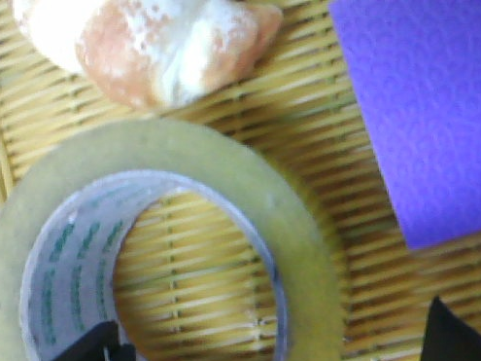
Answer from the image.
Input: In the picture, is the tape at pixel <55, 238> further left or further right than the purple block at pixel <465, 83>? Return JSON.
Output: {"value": "left"}
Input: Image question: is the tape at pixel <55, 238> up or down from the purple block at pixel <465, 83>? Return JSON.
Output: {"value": "down"}
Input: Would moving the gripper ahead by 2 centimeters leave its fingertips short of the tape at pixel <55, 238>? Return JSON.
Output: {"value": true}
